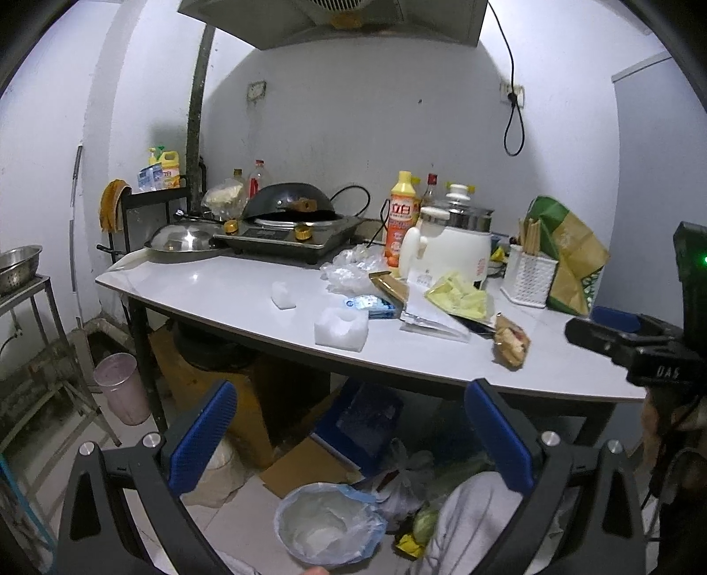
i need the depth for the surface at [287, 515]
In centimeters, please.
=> It's roughly 49.7cm from the lens.
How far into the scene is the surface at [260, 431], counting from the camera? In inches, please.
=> The camera is 28.3in from the surface at [260, 431].
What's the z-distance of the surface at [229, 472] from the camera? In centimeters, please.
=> The camera is 66.3cm from the surface at [229, 472].
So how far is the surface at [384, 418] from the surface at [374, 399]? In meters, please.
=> Approximately 0.059m.
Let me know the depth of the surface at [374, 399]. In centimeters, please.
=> I'd estimate 68.7cm.
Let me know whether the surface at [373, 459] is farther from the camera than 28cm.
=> Yep
